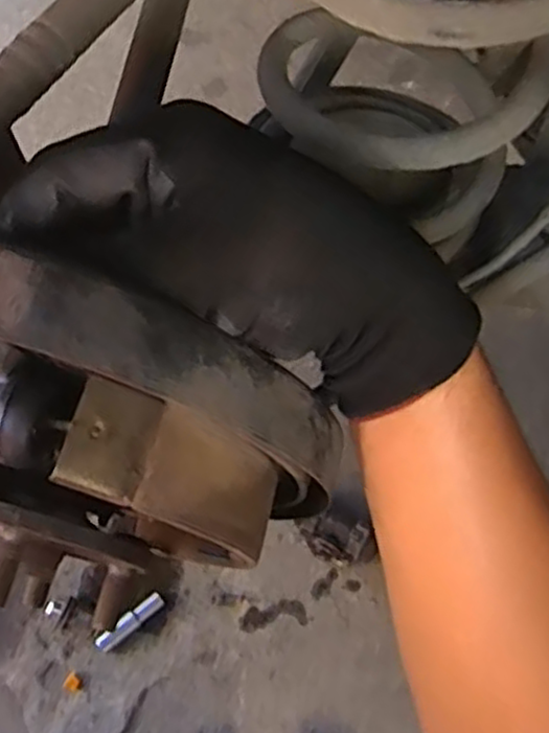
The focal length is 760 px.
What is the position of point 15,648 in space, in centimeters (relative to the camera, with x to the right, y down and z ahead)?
(-22.2, 24.1, 64.1)

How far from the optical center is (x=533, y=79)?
12.51 inches

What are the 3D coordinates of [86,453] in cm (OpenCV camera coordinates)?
(-6.3, 2.9, 25.0)

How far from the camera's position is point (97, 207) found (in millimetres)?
245

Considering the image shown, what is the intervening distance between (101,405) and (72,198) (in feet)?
0.227

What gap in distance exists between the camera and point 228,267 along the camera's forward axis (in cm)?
23.7

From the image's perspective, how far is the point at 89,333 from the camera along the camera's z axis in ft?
0.734

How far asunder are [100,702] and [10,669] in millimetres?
82

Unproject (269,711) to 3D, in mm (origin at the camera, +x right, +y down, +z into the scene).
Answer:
(-5, 288, 634)

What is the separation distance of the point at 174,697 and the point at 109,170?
1.707 feet

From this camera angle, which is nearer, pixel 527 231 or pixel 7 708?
pixel 527 231

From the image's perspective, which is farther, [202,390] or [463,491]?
[463,491]

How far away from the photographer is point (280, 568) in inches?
26.94

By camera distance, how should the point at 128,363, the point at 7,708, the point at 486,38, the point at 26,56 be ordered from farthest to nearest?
the point at 7,708 → the point at 26,56 → the point at 486,38 → the point at 128,363

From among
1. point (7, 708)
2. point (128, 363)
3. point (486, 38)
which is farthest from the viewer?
point (7, 708)

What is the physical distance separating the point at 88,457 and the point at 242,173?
10.6 cm

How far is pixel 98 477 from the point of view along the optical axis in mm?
251

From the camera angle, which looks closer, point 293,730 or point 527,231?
point 527,231

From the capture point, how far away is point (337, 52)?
51.8 cm

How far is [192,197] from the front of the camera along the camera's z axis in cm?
24.2

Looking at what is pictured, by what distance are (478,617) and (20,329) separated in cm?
18.6

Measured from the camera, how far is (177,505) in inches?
10.38

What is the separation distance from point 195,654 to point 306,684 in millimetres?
99
